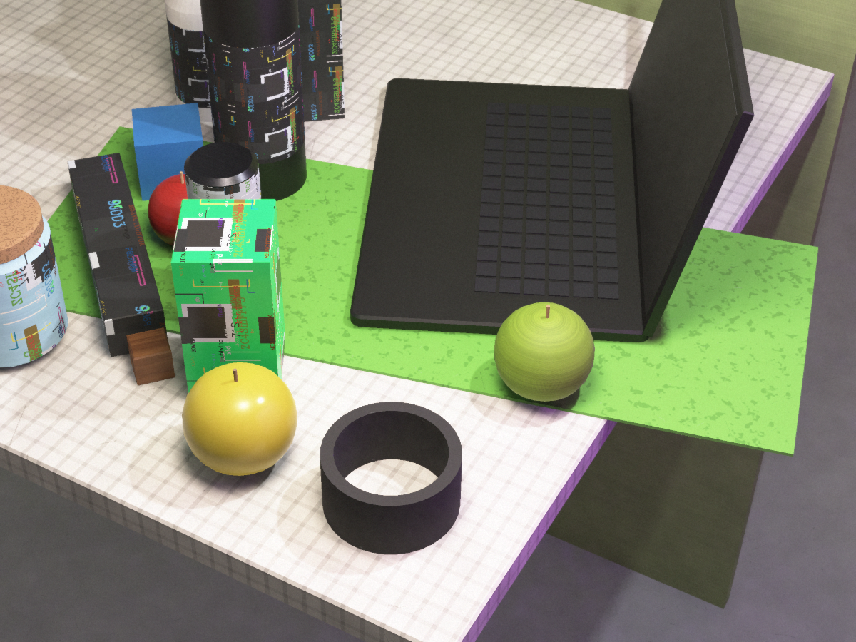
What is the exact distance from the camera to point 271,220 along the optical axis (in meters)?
1.010

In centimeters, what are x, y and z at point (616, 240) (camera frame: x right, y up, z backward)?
(15.2, 6.5, -119.0)

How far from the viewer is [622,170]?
1261 mm

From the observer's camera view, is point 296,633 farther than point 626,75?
Yes

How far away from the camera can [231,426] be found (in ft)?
3.173

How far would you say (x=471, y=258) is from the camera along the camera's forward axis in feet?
3.841

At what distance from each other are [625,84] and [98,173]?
1.647 feet

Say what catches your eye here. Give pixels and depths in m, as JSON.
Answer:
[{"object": "block", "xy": [150, 356], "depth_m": 1.064}, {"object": "box", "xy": [228, 285], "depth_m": 0.991}]

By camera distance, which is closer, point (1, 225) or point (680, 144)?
point (1, 225)

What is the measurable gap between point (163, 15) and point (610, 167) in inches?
19.71

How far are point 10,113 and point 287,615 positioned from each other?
88.6cm

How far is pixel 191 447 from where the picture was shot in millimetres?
990

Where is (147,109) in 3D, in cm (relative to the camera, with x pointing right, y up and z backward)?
(-23.7, 17.8, -124.4)

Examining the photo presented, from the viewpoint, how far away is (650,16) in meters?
1.506

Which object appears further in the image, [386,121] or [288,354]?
[386,121]

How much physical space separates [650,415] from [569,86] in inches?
16.26

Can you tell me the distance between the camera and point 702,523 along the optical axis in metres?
1.916

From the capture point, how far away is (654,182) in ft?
3.852
